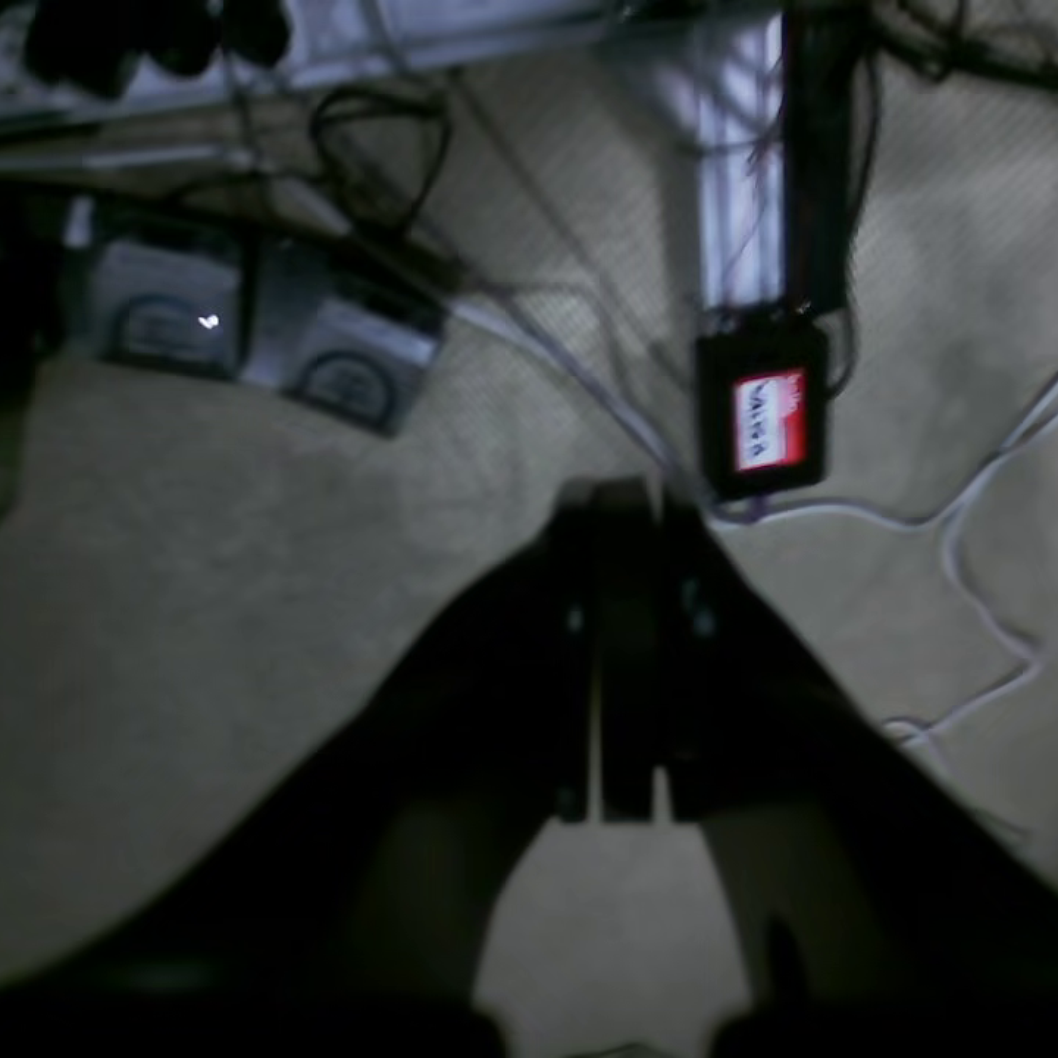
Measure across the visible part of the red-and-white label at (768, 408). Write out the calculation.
Actual size ≈ 6.9 cm
Edge pixels: (768, 376), (770, 467)
Size in pixels = √((770 − 768)² + (467 − 376)²) = 91 px
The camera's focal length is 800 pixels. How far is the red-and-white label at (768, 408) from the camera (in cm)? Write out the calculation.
Distance from the camera = focal length × actual size / size in pixels = 800 × 6.9 / 91 = 60.7 cm
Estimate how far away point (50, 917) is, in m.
0.783
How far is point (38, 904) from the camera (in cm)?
77.0
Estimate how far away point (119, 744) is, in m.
0.689
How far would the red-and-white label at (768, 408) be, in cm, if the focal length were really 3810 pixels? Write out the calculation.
Distance from the camera = focal length × actual size / size in pixels = 3810 × 6.9 / 91 = 288.9 cm
